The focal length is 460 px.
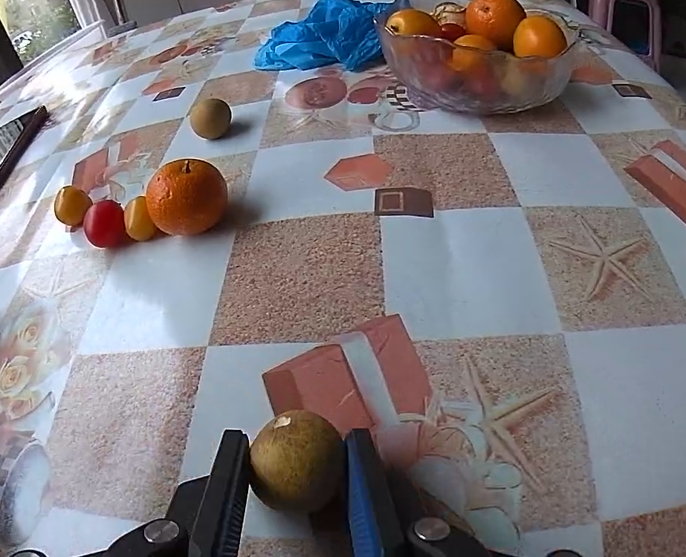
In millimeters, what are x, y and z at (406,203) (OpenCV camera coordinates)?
(28, -33, 200)

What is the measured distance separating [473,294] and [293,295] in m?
0.067

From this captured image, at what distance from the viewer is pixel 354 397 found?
141 mm

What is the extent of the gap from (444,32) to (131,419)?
0.907ft

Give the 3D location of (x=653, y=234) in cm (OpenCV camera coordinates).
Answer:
(14.1, -2.4, 17.2)

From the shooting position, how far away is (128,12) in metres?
1.341

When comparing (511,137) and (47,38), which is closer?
(511,137)

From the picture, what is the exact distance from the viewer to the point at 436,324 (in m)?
0.156

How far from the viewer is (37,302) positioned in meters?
0.193

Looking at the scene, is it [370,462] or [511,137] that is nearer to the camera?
[370,462]

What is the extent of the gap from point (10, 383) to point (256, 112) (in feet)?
0.712

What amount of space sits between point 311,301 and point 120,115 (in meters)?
0.276

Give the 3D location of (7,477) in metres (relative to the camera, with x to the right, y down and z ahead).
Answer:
(-0.130, 0.075, 0.130)

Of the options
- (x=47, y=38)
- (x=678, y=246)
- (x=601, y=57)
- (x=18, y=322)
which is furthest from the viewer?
(x=47, y=38)

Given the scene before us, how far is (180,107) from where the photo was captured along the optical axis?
12.36 inches

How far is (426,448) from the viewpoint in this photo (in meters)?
0.127

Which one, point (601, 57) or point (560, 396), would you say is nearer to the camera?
point (560, 396)

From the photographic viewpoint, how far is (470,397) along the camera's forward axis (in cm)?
13.7

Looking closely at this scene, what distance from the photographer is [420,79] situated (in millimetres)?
237

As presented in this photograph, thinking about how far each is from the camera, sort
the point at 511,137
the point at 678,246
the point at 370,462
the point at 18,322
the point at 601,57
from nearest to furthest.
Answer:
1. the point at 370,462
2. the point at 678,246
3. the point at 18,322
4. the point at 511,137
5. the point at 601,57

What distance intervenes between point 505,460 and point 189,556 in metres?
0.094

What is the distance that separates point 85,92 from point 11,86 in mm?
740

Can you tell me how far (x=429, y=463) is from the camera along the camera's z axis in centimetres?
12.4
